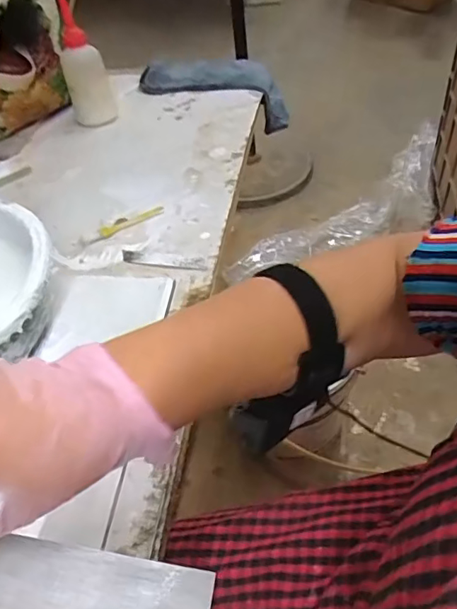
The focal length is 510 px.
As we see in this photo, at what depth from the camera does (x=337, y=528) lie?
403 mm

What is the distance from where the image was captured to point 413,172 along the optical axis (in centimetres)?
165.2

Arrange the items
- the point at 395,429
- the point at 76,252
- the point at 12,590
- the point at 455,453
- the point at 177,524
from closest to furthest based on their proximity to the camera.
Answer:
the point at 12,590 → the point at 455,453 → the point at 177,524 → the point at 76,252 → the point at 395,429

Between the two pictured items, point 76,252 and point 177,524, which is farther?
point 76,252

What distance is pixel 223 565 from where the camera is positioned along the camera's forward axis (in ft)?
1.351

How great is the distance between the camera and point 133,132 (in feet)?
2.577

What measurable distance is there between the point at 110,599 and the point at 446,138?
59.59 inches

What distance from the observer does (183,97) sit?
0.835 m

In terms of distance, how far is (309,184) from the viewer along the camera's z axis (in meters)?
1.698

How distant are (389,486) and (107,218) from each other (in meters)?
0.436

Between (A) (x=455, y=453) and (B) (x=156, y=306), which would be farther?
(B) (x=156, y=306)

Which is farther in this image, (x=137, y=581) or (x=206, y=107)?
(x=206, y=107)

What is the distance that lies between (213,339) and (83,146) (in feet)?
1.856

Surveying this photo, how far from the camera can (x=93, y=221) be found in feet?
2.062

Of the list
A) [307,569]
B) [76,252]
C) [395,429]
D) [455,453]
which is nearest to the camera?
[455,453]

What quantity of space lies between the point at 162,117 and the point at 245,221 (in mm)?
866

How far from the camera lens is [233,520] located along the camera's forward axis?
44.8cm

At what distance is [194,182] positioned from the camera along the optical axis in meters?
0.665

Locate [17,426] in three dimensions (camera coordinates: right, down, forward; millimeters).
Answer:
(-84, 49, 209)

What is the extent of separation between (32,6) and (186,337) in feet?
2.270

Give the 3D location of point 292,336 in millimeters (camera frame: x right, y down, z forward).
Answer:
(36, 18, 283)

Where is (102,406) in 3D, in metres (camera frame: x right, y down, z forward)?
(-0.056, 0.046, 0.231)

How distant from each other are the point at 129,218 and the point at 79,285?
0.414ft
